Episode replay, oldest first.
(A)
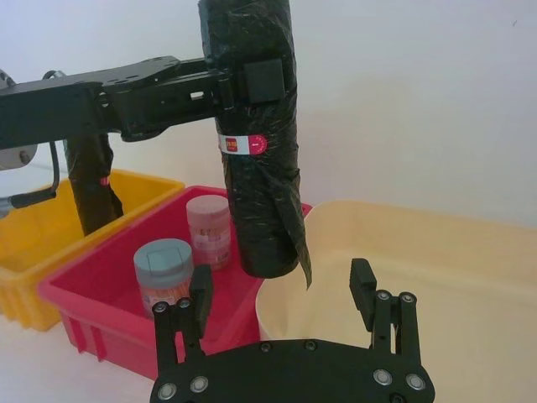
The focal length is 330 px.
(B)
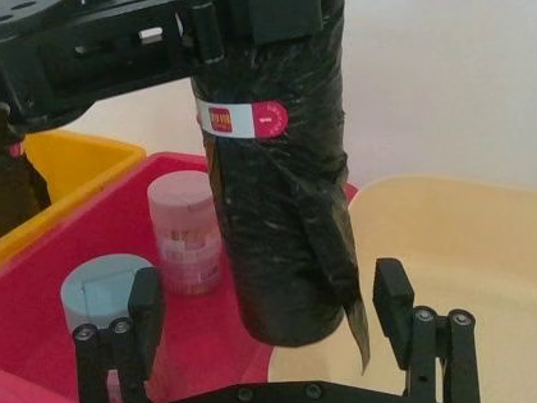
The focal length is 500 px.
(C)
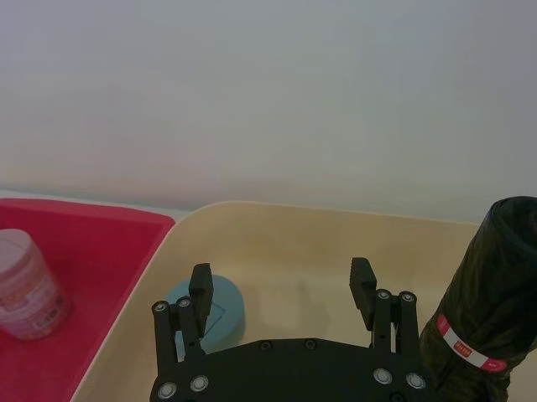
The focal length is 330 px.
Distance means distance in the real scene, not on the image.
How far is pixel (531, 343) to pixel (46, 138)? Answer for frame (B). 43.5 cm
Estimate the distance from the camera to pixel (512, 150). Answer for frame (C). 28.9 cm
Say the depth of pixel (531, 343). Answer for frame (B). 33.8 cm
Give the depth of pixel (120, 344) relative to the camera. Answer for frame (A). 26.3 cm
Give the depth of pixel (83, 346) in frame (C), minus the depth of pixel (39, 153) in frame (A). -45.8 cm
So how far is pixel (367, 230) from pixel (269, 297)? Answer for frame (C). 10.4 cm
